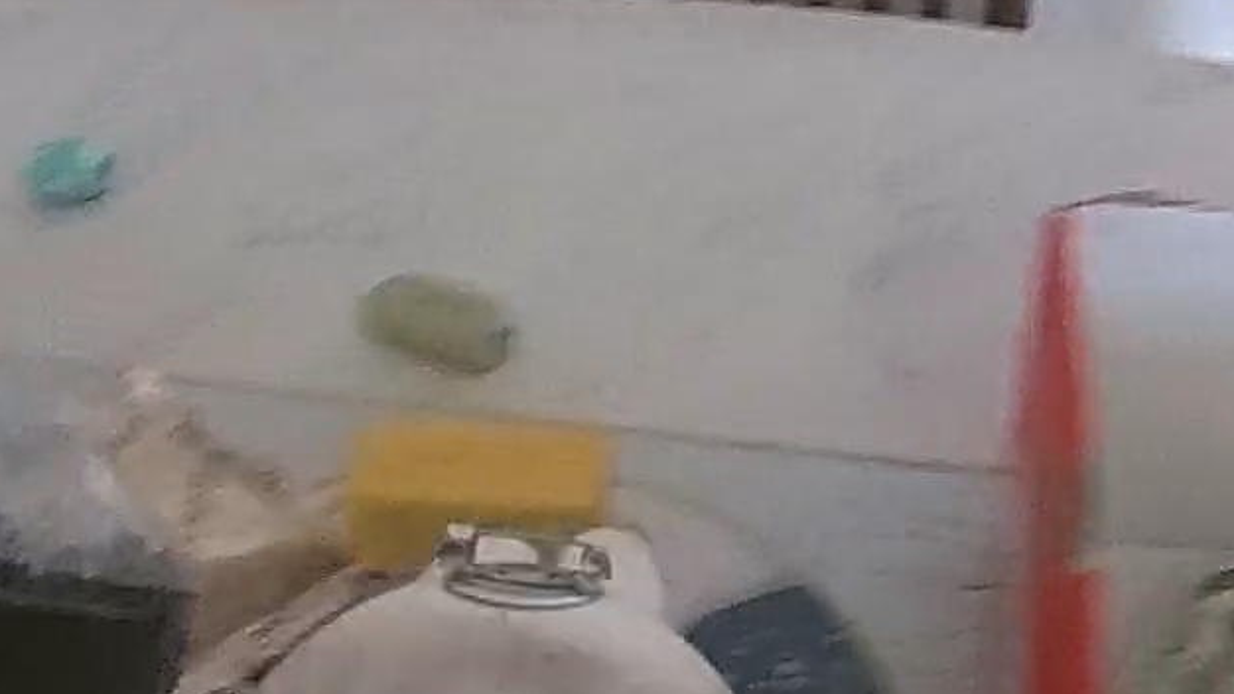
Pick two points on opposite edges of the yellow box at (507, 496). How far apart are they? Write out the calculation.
Physical size ≈ 7.1 cm
Endpoints: (345, 496), (610, 496)
Size in pixels = 610 - 345 = 265 px
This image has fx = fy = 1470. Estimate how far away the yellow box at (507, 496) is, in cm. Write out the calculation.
Depth = focal length · physical size / size in pixels = 1470 · 7.1 / 265 = 39.4 cm
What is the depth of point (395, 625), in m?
0.145
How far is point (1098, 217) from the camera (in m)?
0.328
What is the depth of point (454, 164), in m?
0.580
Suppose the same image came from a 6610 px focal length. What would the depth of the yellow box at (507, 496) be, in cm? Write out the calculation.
Depth = focal length · physical size / size in pixels = 6610 · 7.1 / 265 = 177.1 cm
